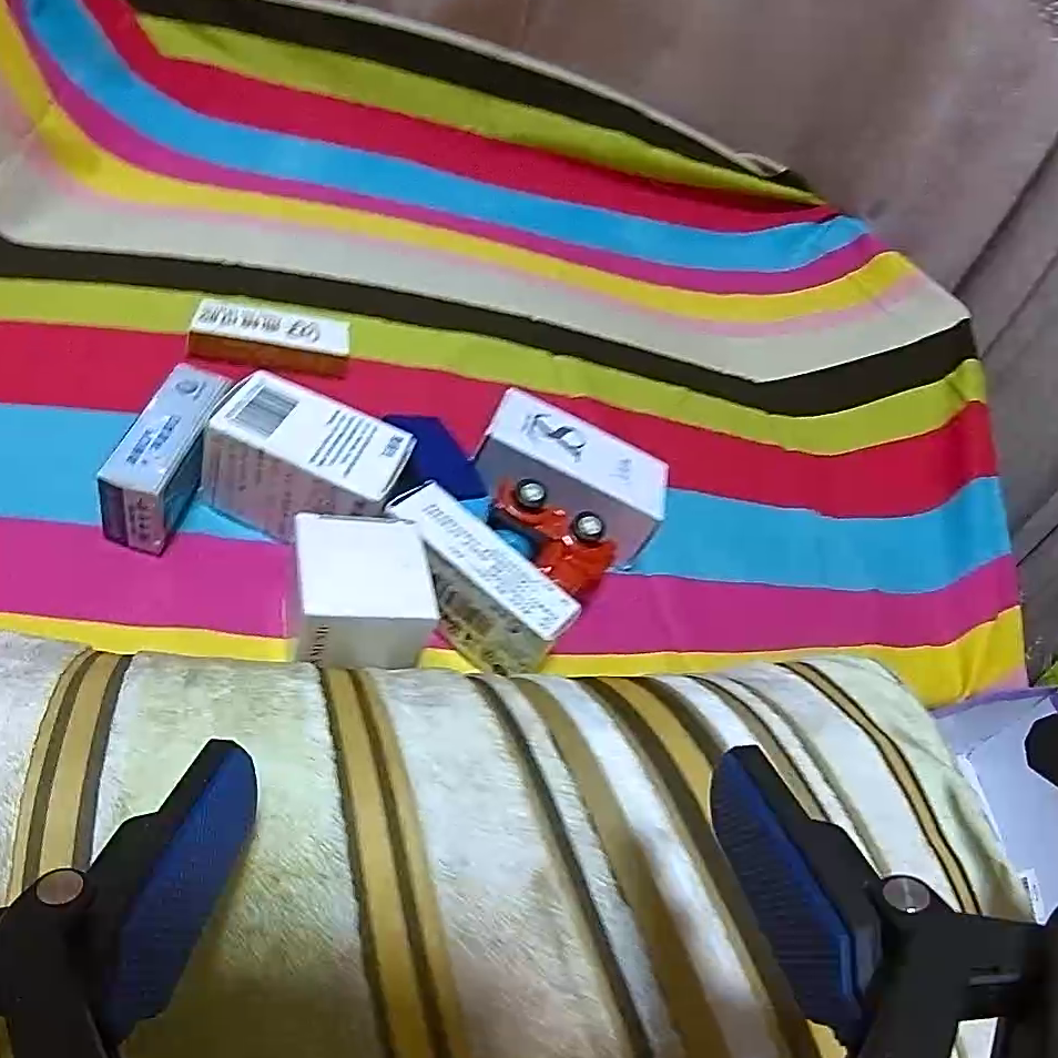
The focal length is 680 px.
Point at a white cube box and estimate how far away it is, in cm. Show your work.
Location: (366, 602)
Edge pixels: (294, 589), (433, 594)
Apparent span = √((433 - 294)² + (594 - 589)²) = 139 px
Physical span ≈ 4.1 cm
Distance from the camera = focal length × physical span / apparent span = 680 × 4.1 / 139 = 20.1 cm
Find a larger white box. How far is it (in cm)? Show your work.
Location: (581, 463)
Edge pixels: (487, 429), (660, 520)
Apparent span = √((660 - 487)² + (520 - 429)²) = 195 px
Physical span ≈ 8.1 cm
Distance from the camera = focal length × physical span / apparent span = 680 × 8.1 / 195 = 28.2 cm
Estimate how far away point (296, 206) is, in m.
0.438
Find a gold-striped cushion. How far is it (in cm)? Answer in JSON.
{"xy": [482, 988], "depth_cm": 10.4}
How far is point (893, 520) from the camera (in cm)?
43.1
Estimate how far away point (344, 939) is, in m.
0.106
